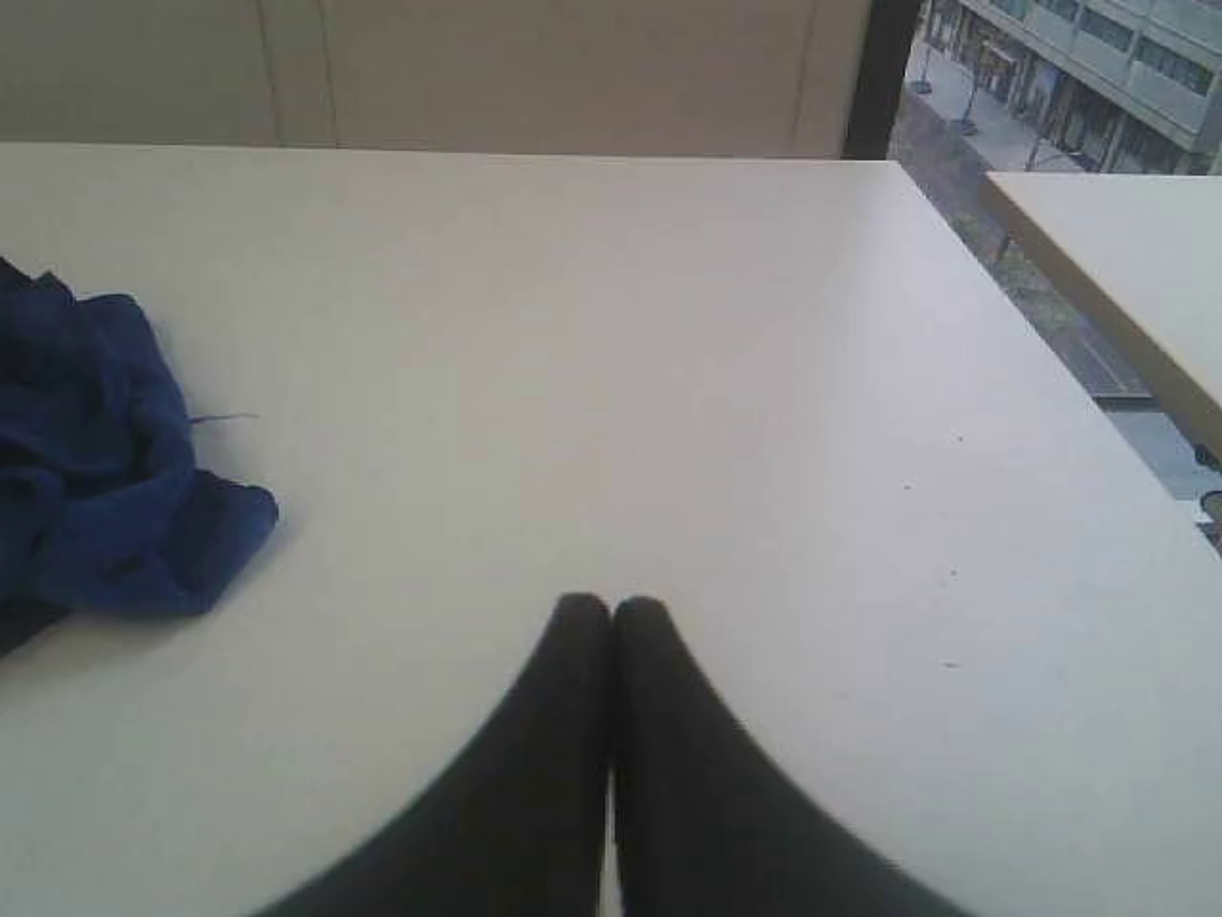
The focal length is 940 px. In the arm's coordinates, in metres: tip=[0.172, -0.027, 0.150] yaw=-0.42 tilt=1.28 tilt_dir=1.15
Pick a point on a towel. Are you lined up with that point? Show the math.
Towel: at (96, 480)
Spot straight below the gripper: below the picture
Error right in the picture ≈ -0.193 m
Error up in the picture ≈ 0.202 m
Picture right, in the arm's axes = (cos(yaw), sin(yaw)) = (cos(-0.42), sin(-0.42)) = (0.913, -0.408)
Picture up, in the arm's axes = (-sin(yaw), cos(yaw)) = (0.408, 0.913)
Move = error right · picture right + error up · picture up = -0.193 · (0.913, -0.408) + 0.202 · (0.408, 0.913) = (-0.094, 0.263) m
Goal = tip + move = (0.172, -0.027) + (-0.094, 0.263) = (0.078, 0.236) m
Distance to move = √((-0.094)² + 0.263²) = 0.279 m
Lined up (within 0.02 m)? 0.279 ≥ 0.02, so no
